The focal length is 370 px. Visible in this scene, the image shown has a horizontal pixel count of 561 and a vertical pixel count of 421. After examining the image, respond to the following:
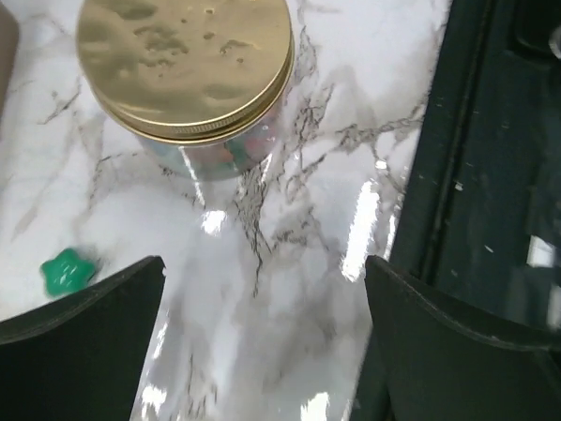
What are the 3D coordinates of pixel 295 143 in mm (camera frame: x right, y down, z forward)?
(8, -36, 203)

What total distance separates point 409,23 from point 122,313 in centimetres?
22.6

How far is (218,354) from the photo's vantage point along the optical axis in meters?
0.174

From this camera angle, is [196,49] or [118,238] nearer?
[196,49]

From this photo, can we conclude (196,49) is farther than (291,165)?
No

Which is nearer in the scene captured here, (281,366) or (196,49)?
(196,49)

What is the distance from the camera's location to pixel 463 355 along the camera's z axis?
0.229 ft

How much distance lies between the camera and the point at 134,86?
0.134 meters

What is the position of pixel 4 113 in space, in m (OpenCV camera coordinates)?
(-0.149, -0.052, 0.196)

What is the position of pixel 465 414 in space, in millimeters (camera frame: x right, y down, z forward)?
(36, 40, 70)

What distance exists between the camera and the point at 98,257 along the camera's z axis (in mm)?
181

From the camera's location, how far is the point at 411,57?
22.2 centimetres

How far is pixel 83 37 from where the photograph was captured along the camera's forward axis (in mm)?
137

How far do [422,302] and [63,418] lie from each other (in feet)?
0.292

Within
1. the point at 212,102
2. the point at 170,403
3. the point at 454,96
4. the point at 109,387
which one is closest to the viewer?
the point at 109,387

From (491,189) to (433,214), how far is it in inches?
1.44

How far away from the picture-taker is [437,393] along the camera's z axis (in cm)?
8.1

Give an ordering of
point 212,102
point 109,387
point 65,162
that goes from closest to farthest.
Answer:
point 109,387
point 212,102
point 65,162

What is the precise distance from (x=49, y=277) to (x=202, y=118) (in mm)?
109

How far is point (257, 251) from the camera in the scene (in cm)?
18.8

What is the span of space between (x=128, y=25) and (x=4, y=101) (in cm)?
11.0

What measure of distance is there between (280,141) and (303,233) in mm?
52

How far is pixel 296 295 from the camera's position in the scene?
184 mm
